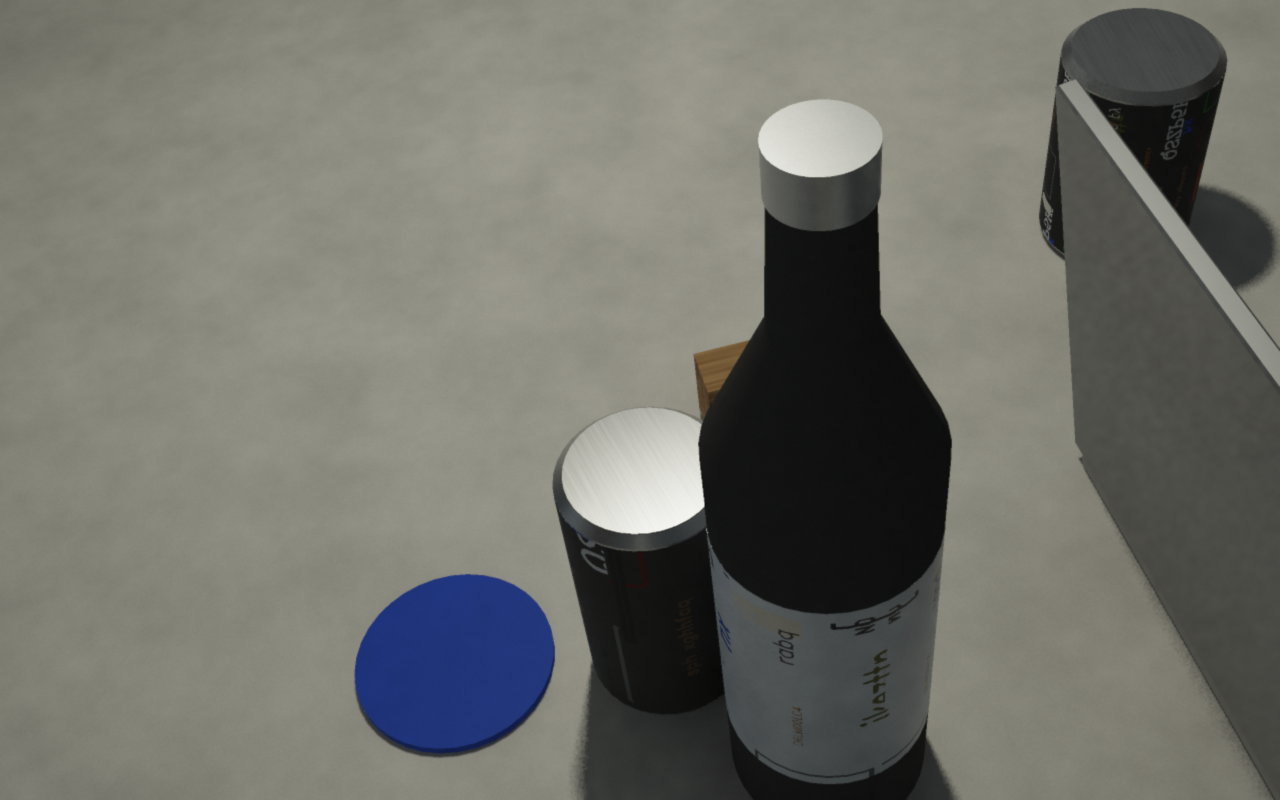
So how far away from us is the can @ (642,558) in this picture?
19.9 inches
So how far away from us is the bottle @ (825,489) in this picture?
16.0 inches
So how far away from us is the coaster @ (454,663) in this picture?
24.1 inches
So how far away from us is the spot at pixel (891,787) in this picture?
21.1 inches
